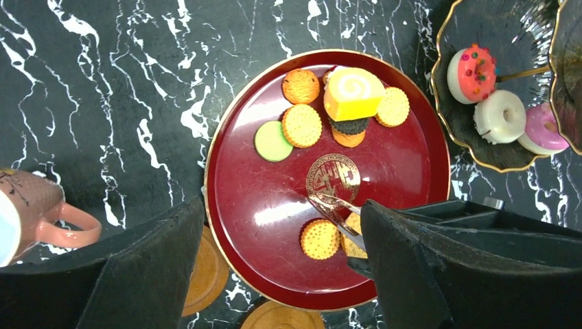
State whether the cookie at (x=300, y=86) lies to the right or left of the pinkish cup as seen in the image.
Right.
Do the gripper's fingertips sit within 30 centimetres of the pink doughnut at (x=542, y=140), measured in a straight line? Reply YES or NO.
NO.
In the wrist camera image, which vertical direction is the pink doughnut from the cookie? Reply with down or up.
Down.
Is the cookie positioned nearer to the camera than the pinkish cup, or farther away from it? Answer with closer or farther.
Farther.
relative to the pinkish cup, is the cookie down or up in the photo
Up.
